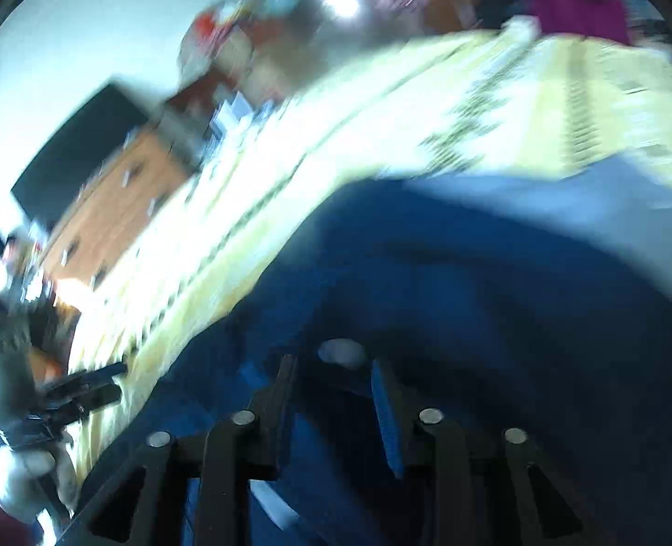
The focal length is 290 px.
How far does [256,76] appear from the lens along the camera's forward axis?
1.177m

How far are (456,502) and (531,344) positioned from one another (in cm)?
7.5

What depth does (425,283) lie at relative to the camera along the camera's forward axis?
13.2 centimetres

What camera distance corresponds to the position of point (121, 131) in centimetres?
91.0

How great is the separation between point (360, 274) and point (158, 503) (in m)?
0.137

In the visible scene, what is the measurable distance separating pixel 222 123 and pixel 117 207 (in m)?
0.723

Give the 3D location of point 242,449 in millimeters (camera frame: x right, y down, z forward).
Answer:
(-26, 48, 64)

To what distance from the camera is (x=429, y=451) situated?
0.064 m

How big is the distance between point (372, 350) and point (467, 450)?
6.9cm

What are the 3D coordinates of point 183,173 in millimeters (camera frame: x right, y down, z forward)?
(-694, -467, 1111)

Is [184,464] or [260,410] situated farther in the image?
[260,410]

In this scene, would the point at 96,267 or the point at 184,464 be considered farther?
the point at 96,267

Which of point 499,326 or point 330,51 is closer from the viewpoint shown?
point 499,326

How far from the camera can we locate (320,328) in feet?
0.471

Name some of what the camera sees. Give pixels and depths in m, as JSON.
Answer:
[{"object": "navy garment", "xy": [474, 298], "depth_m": 0.114}]

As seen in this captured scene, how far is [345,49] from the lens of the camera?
1358mm

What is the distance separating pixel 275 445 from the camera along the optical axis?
66 mm

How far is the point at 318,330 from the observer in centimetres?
14.3
